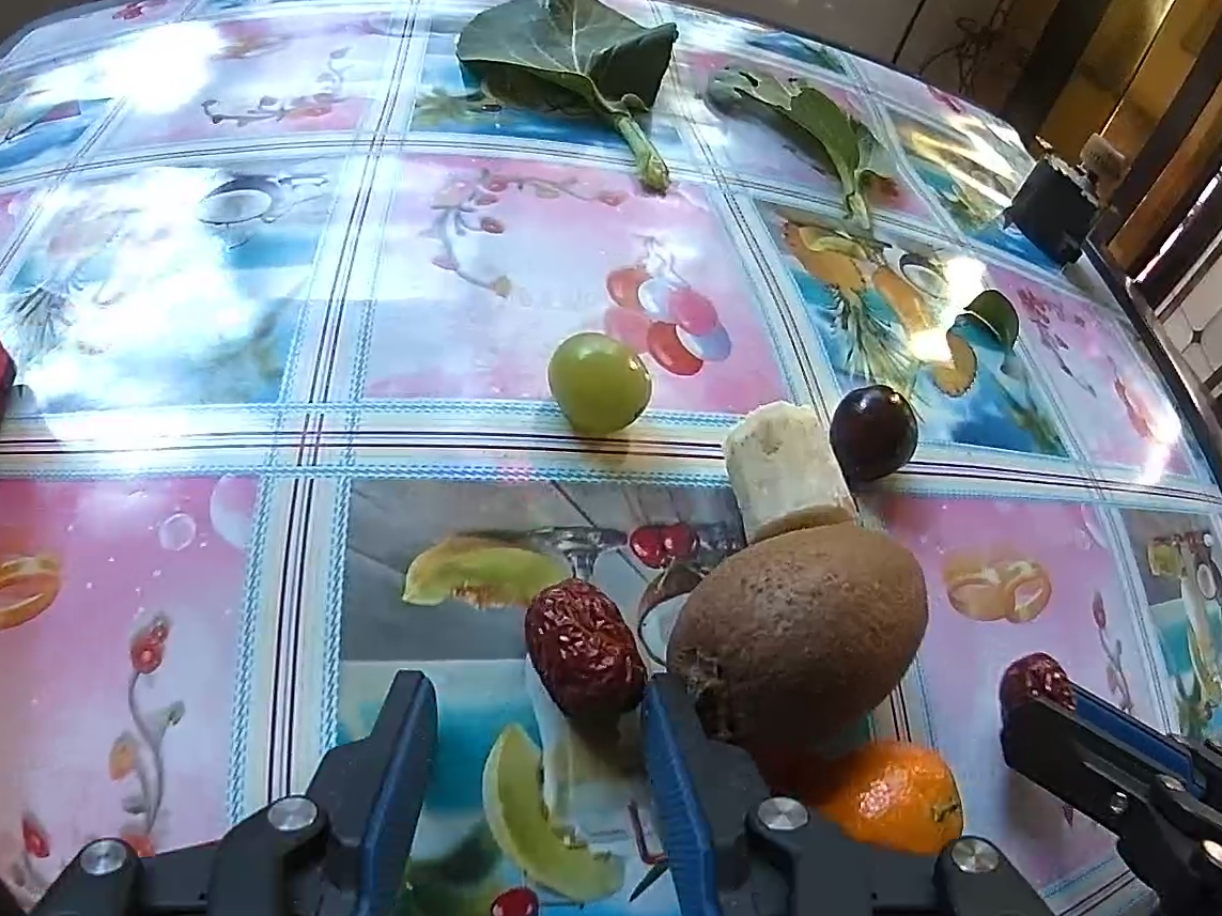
**Suppose someone exchanges the positions of the mandarin near 890,793 and the green grape near 601,383; where would the green grape near 601,383 sit relative to the mandarin near 890,793 in the photo, left or right?**
Right

**Which piece, right or left, would the mandarin near 890,793 land in if the picture were sliced top to bottom at a point between the mandarin near 890,793 and the green grape near 601,383?**
Right

**A shout from the camera bounces off each object. Which of the mandarin near 890,793 or the dark plum near 872,433 sends its echo back slower?**
The dark plum

**Should someone behind the camera, looking the same way, grab the dark plum near 872,433 with their right or left hand to avoid reaching across their body?**
Right

**To put the brown kiwi near 806,633 at the image centre by sliding the object itself, should it move left or right?**
Left

**If a depth cutoff kept only the closer of the mandarin near 890,793 and the dark plum near 872,433, would the mandarin near 890,793 be kept?**
Yes

